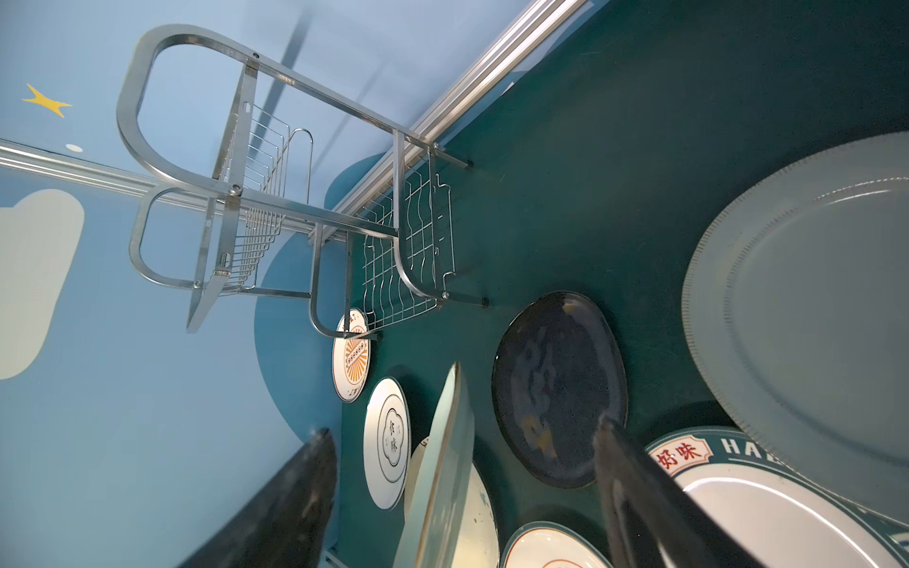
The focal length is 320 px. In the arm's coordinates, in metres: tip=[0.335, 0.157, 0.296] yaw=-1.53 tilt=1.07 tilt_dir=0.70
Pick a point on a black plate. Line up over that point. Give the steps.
Black plate: at (556, 368)
Spot straight below the gripper: (700, 389)
Gap right in the image ≈ -0.129 m
Gap up in the image ≈ 0.018 m
Image right, in the arm's axes = (cos(yaw), sin(yaw)) = (cos(-1.53), sin(-1.53)) = (0.041, -0.999)
Image up, in the arm's axes = (-sin(yaw), cos(yaw)) = (0.999, 0.041)
Move = gap right * image right + gap up * image up = -0.129 * (0.041, -0.999) + 0.018 * (0.999, 0.041) = (0.013, 0.130) m
New position = tip + move = (0.335, 0.157) + (0.013, 0.130) = (0.348, 0.287) m
Length of the move = sqrt(0.013^2 + 0.130^2) = 0.131 m
Lined up to begin with (within 0.02 m)? 0.131 >= 0.02, so no
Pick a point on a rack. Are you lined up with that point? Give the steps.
Rack: at (402, 223)
Spot straight below the gripper: (700, 389)
Gap right in the image ≈ -0.251 m
Gap up in the image ≈ 0.187 m
Image right, in the arm's axes = (cos(yaw), sin(yaw)) = (cos(-1.53), sin(-1.53)) = (0.041, -0.999)
Image up, in the arm's axes = (-sin(yaw), cos(yaw)) = (0.999, 0.041)
Move = gap right * image right + gap up * image up = -0.251 * (0.041, -0.999) + 0.187 * (0.999, 0.041) = (0.177, 0.258) m
New position = tip + move = (0.335, 0.157) + (0.177, 0.258) = (0.512, 0.415) m
Length of the move = sqrt(0.177^2 + 0.258^2) = 0.313 m
Lined up (within 0.02 m)? 0.313 >= 0.02, so no
